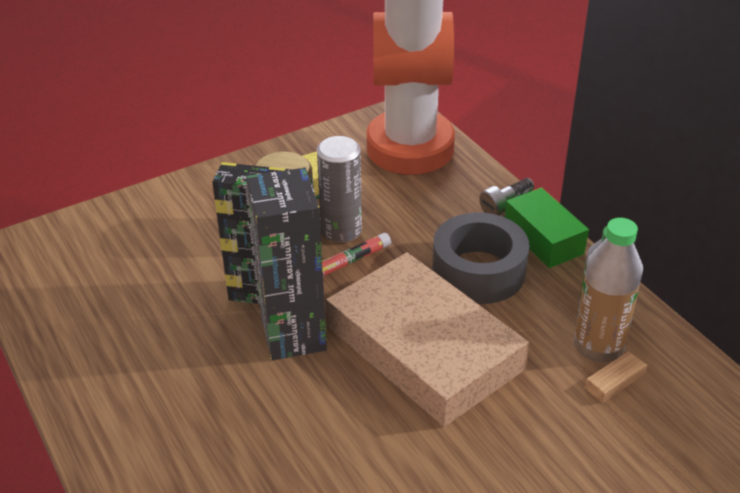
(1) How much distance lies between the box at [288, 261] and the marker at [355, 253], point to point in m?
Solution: 0.22
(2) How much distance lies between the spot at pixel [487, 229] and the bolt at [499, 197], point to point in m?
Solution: 0.07
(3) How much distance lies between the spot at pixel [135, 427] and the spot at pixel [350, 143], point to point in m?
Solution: 0.42
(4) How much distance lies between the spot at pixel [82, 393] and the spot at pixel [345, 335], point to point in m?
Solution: 0.30
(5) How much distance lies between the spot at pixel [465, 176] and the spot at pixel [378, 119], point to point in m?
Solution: 0.15
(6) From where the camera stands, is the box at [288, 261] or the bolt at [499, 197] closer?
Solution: box
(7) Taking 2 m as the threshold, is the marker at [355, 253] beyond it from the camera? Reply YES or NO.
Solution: NO.
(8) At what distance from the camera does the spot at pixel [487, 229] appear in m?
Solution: 1.26
